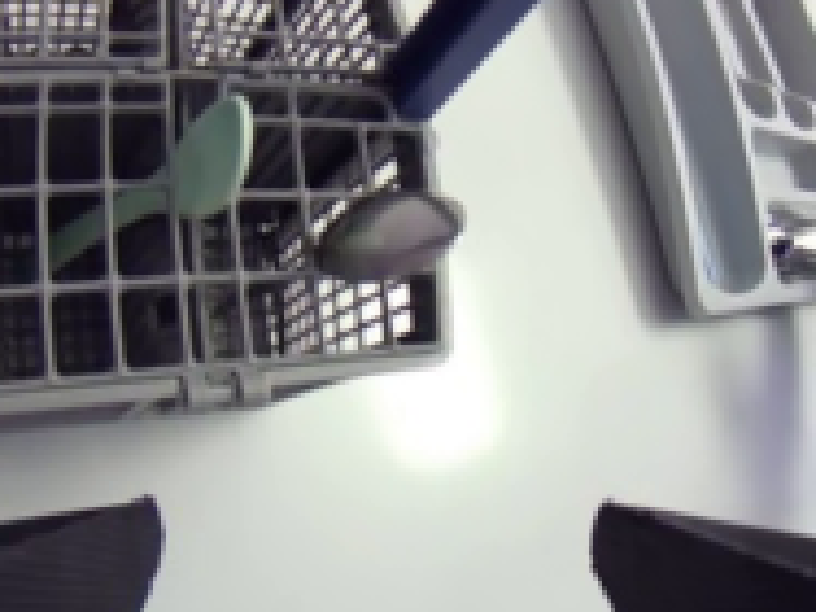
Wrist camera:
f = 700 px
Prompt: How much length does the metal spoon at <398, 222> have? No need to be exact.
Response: 31 mm

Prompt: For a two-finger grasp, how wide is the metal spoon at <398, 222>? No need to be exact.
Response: 20 mm

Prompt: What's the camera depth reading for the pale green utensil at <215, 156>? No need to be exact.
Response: 137 mm

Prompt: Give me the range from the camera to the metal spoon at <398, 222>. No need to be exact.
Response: 151 mm

